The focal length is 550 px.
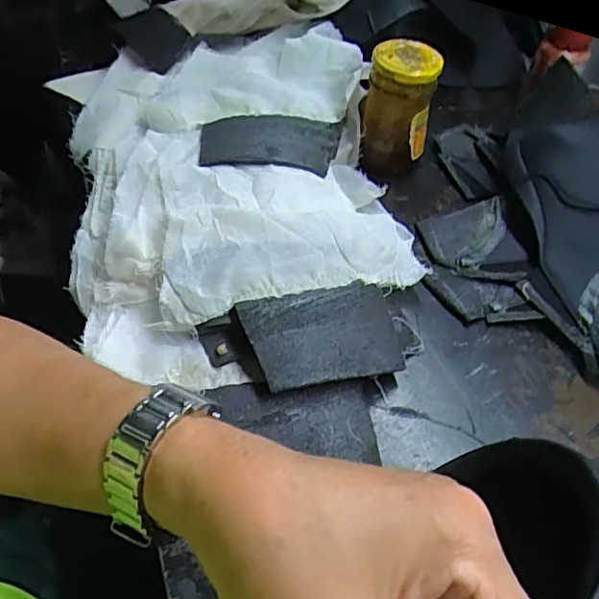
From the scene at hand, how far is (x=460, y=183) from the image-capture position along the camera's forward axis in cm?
50.6

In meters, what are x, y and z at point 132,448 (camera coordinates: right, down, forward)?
(-0.056, 0.050, 0.185)

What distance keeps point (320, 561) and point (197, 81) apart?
506 mm

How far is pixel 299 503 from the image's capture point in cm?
15.8

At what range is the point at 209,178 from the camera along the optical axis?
42.0 cm

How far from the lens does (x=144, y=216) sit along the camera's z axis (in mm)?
406

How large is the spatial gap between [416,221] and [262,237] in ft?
0.57

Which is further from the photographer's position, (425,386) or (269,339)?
(425,386)

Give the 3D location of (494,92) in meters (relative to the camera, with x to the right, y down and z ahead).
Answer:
(0.209, -0.221, 0.588)

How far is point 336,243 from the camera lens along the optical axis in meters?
0.38

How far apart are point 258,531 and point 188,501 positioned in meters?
0.03

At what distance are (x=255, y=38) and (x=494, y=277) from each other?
373mm

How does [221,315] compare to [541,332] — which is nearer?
[221,315]

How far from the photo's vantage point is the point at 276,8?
0.57 m

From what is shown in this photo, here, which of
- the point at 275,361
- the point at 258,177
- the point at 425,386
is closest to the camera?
the point at 275,361

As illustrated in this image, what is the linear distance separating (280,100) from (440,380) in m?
0.27

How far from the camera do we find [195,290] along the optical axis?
1.170 ft

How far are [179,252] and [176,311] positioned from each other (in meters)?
0.04

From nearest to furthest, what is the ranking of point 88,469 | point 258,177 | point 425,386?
point 88,469
point 425,386
point 258,177

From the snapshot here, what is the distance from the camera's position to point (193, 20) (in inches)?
22.48

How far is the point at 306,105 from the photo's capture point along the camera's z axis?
1.577ft

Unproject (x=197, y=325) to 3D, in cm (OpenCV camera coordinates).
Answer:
(-6.5, 1.7, 34.8)
